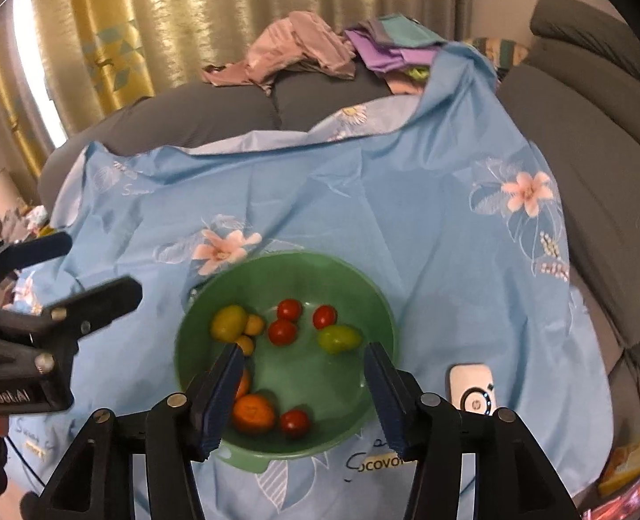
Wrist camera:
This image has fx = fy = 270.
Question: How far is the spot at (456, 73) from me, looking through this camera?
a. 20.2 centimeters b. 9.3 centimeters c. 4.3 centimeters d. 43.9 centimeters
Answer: d

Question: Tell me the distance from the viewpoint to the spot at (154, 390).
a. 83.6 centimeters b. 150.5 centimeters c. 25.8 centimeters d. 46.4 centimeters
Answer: c

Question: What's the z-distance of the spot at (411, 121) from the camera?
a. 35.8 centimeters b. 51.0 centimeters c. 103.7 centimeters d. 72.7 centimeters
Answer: b

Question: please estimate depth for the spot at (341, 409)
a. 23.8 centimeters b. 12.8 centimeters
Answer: a

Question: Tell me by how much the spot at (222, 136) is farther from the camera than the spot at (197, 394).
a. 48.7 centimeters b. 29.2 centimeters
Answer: a

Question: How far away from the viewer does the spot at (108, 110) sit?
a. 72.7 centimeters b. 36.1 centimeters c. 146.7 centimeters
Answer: a

